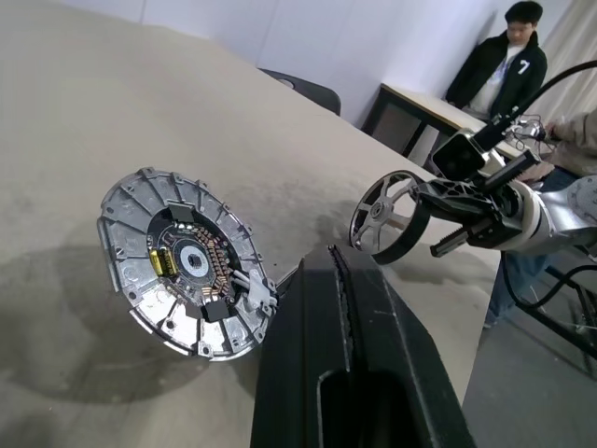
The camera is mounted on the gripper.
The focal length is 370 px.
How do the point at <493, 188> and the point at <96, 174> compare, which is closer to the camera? point at <96, 174>
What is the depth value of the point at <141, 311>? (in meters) 0.119
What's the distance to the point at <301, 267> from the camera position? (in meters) 0.083
